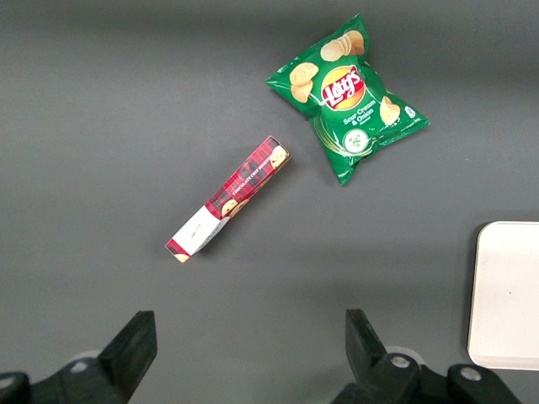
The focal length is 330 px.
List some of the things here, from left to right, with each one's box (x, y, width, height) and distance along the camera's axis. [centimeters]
red cookie box: [166, 136, 125, 127], 47.7 cm
green chip bag: [266, 14, 164, 171], 48.8 cm
white tray: [468, 222, 71, 148], 57.4 cm

